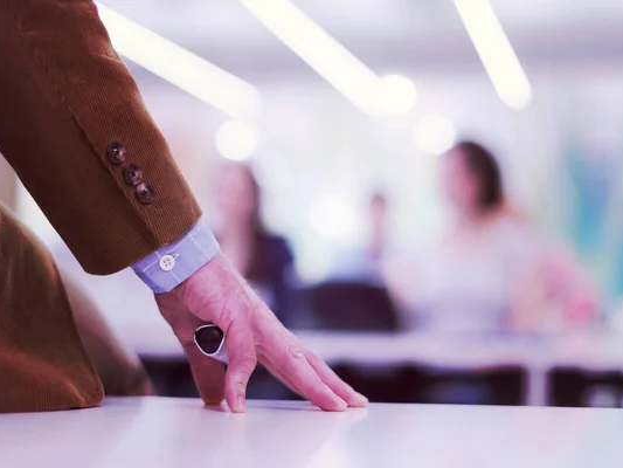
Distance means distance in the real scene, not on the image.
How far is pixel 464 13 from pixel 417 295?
210 cm

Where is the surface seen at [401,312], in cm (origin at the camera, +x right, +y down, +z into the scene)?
(66, 58, 609)

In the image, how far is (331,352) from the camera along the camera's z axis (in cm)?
376

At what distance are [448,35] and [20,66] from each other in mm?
5560

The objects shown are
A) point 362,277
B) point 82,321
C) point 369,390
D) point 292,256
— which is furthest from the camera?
point 362,277

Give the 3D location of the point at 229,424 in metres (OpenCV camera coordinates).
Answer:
(-0.06, 0.15, 0.66)

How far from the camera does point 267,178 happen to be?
22.3ft

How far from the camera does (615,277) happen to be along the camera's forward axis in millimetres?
6169

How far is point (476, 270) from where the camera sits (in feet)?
19.1

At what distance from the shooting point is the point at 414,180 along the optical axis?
21.5ft

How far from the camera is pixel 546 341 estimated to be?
11.5 feet

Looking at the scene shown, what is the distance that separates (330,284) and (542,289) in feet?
6.22

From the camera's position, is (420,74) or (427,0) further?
(420,74)

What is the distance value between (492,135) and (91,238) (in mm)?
6028

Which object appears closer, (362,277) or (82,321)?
(82,321)

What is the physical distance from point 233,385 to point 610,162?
6.07 metres

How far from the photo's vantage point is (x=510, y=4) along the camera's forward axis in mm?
5476

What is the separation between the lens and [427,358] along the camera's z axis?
3390 mm

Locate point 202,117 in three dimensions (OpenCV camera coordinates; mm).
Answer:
(-914, -978, 6984)

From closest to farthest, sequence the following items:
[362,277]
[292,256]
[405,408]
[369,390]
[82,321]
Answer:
[405,408] < [82,321] < [369,390] < [292,256] < [362,277]

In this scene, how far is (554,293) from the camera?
19.2ft

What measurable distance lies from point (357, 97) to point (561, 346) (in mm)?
3683

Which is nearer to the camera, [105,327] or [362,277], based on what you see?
[105,327]
